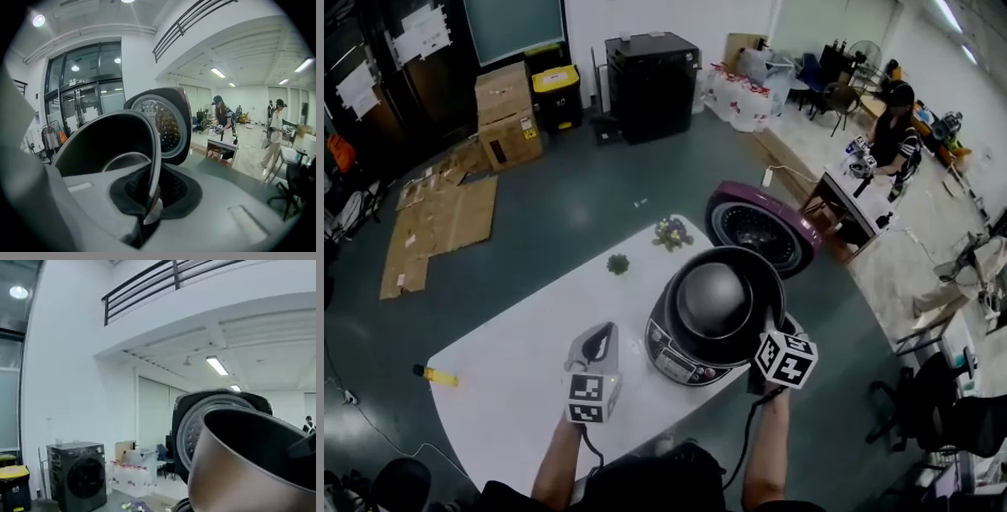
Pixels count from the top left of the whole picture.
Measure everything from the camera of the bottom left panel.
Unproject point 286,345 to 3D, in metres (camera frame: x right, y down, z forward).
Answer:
(2.218, -0.809, 2.680)

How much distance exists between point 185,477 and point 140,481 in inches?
92.36

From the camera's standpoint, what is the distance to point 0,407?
1841mm

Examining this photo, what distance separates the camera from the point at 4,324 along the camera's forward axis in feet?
6.524

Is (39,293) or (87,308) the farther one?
(87,308)

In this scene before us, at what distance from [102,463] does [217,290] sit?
248.8cm

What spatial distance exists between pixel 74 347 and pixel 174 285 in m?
1.852

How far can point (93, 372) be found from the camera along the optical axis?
9.706 feet

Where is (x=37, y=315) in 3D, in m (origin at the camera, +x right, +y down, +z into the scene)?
(-1.802, -1.208, 2.257)

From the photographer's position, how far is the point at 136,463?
2930 millimetres

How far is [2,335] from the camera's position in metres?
2.003

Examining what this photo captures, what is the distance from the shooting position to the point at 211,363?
328.0cm

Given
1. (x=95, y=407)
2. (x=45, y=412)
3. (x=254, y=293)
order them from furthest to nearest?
(x=95, y=407)
(x=45, y=412)
(x=254, y=293)

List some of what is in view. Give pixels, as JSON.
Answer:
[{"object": "pot", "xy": [258, 475]}, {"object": "lid", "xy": [196, 420]}]

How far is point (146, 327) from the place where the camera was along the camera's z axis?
2387mm

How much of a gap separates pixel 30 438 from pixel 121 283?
3.149 metres

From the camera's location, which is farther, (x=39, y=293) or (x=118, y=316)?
(x=118, y=316)

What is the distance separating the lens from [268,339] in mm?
2743
